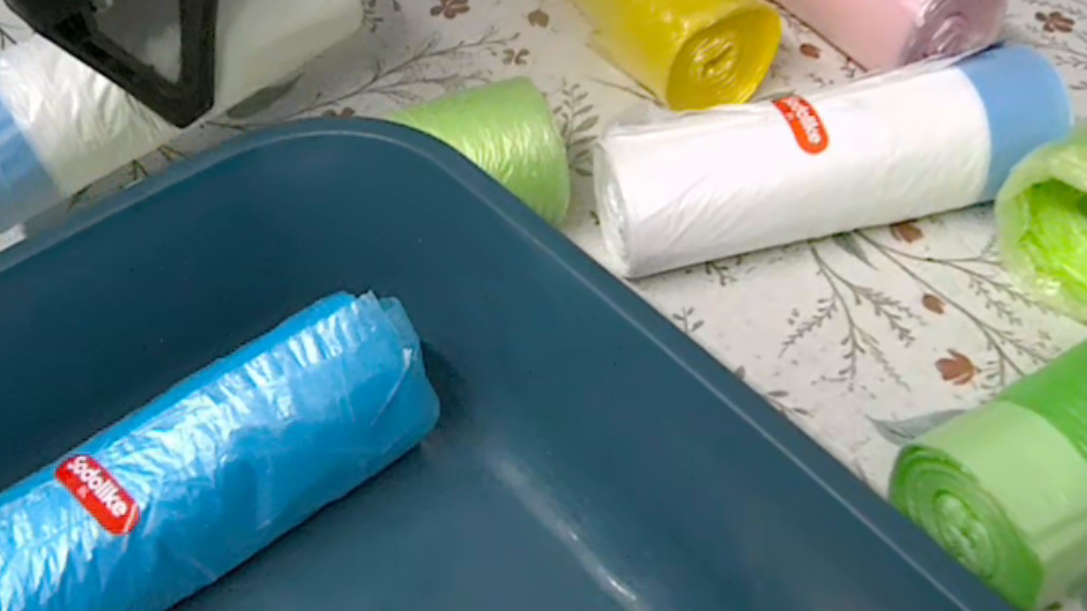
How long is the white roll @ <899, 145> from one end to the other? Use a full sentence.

The true length of the white roll @ <899, 145>, not its pixel size, is 151 mm.

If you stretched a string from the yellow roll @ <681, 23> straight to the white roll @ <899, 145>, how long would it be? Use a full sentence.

The yellow roll @ <681, 23> and the white roll @ <899, 145> are 90 mm apart.

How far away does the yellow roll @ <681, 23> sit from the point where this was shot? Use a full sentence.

The estimated depth of the yellow roll @ <681, 23> from the camera is 387 mm.

